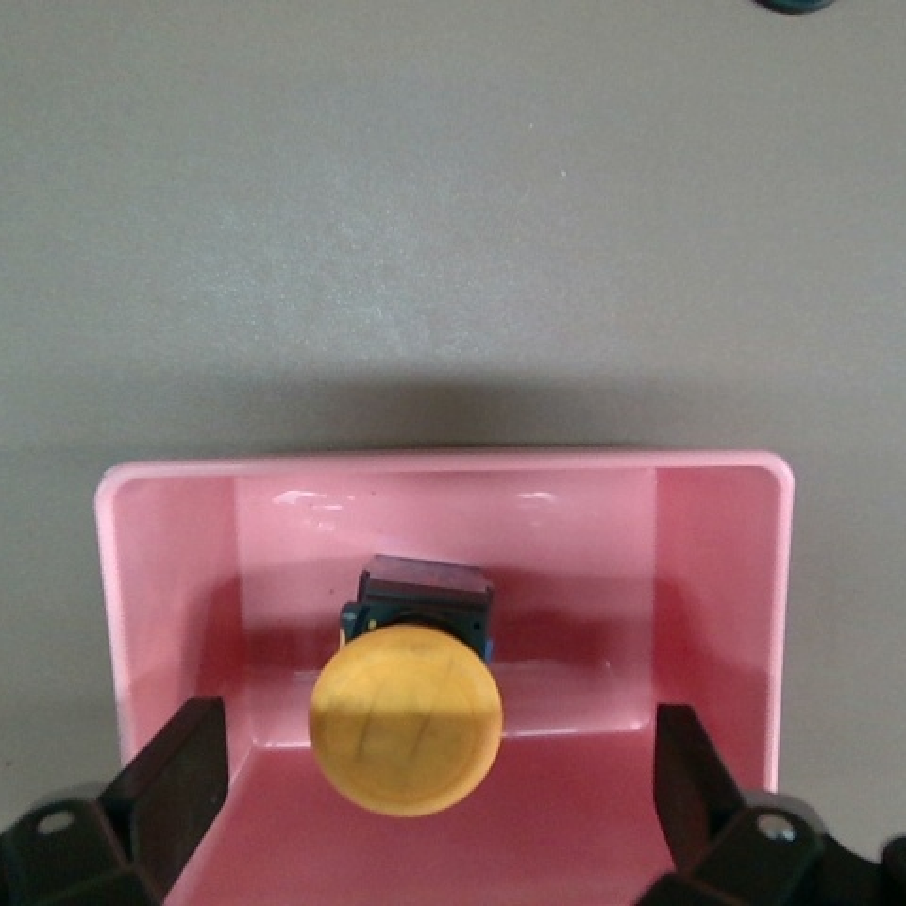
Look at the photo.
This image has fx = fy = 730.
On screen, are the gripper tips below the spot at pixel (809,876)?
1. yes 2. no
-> 2. no
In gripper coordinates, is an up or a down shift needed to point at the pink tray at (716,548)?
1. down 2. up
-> 2. up
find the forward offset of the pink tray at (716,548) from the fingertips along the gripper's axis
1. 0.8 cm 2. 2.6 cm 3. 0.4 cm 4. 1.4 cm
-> 2. 2.6 cm
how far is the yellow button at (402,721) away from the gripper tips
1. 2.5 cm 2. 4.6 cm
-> 1. 2.5 cm
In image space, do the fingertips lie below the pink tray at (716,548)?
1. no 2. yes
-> 2. yes
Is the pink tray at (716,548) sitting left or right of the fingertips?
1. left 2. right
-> 2. right
